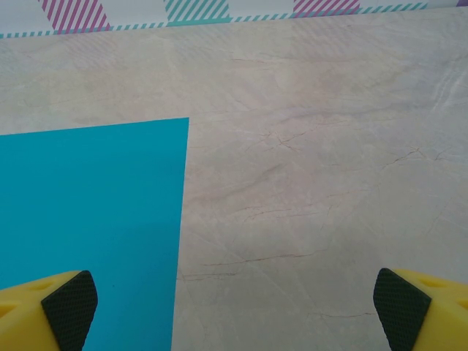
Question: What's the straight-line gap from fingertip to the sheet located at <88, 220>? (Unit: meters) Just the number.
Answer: 0.14

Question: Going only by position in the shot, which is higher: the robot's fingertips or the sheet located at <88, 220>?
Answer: the sheet located at <88, 220>

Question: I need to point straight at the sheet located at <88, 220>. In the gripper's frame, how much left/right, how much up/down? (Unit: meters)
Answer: 0.10 to the left, then 0.04 down

